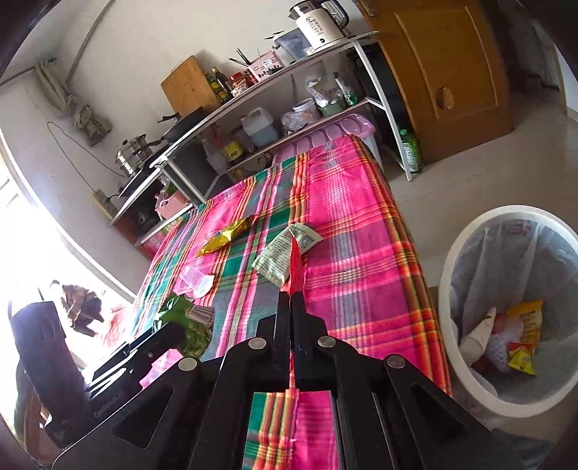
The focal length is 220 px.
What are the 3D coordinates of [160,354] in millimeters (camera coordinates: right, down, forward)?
(-103, 90, 143)

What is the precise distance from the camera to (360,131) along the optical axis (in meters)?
0.868

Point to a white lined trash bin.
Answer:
(506, 325)

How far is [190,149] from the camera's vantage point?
1142 millimetres

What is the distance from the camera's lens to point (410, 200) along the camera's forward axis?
0.899 meters

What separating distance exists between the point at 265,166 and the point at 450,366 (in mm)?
1337

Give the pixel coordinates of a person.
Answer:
(78, 304)

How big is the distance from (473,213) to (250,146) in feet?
3.926

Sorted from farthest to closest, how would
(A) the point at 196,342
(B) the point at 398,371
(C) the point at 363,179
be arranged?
1. (C) the point at 363,179
2. (A) the point at 196,342
3. (B) the point at 398,371

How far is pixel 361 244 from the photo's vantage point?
0.225 m

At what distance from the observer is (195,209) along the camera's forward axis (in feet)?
2.023

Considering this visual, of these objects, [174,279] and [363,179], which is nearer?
[363,179]

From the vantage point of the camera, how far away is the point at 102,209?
42.18 inches

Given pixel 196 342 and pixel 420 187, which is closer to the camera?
pixel 196 342

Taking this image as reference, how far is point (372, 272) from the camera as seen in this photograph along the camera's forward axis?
0.199 m

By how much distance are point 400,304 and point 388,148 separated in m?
1.227

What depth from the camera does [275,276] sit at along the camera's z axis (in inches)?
10.02

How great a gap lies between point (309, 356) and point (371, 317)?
114 mm

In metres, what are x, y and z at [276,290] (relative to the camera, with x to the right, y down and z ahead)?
(-0.012, 0.053, 0.246)
